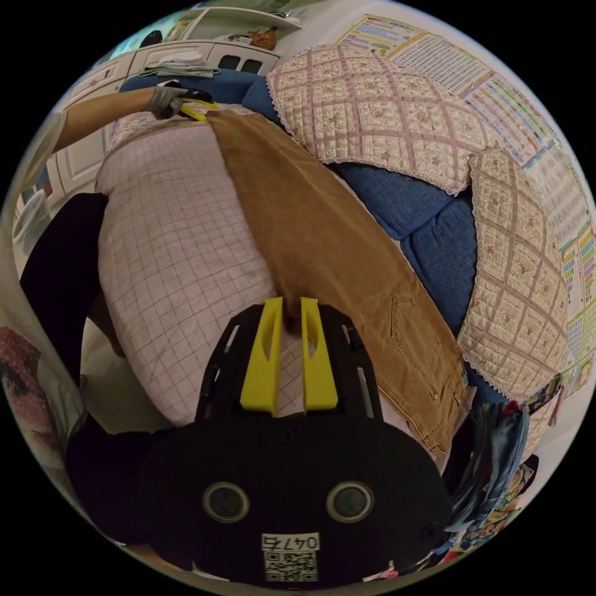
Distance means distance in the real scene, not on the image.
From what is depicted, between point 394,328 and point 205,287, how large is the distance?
34.3 cm

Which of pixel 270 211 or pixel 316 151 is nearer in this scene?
pixel 270 211

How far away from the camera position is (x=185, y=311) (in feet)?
0.584

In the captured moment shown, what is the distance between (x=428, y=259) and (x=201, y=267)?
0.606 meters

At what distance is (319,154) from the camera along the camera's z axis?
0.468 m

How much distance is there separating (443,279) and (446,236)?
5.35 inches

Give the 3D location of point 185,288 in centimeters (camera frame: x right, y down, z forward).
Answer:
(-13.9, -1.8, 18.5)

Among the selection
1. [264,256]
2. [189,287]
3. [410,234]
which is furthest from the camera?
[410,234]

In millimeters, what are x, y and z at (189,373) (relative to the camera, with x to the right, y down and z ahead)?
(-123, 78, 161)

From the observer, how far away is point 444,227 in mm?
408

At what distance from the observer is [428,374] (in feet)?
1.100

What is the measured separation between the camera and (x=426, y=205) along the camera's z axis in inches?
16.17

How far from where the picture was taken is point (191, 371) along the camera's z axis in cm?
16.3

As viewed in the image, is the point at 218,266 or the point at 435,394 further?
the point at 435,394

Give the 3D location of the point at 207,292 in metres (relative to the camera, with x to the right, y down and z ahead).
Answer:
(-0.114, -0.013, 0.195)

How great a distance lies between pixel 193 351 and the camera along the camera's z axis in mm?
170

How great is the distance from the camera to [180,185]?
0.740 feet

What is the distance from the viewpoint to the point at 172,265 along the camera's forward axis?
0.187m

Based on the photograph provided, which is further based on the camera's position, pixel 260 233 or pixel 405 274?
pixel 405 274

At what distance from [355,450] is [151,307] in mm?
232

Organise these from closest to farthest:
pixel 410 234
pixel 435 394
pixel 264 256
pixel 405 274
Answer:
pixel 264 256
pixel 435 394
pixel 405 274
pixel 410 234

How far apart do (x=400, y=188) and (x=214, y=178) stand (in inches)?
19.73

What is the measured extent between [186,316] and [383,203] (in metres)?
0.585
